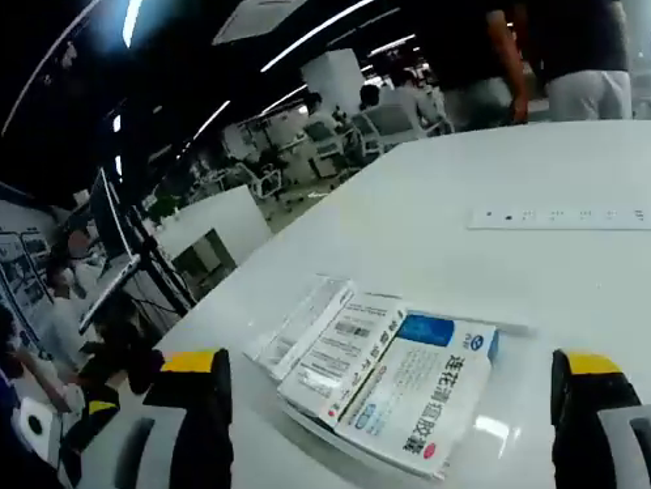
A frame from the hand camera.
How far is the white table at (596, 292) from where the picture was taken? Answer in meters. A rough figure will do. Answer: 0.16 m
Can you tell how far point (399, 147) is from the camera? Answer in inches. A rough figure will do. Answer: 38 in
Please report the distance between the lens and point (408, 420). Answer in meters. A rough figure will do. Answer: 0.15 m
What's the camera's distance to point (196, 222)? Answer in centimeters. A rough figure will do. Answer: 186 cm
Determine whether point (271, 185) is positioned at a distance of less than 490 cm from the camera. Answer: Yes
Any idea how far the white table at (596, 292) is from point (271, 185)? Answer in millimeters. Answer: 3745 mm
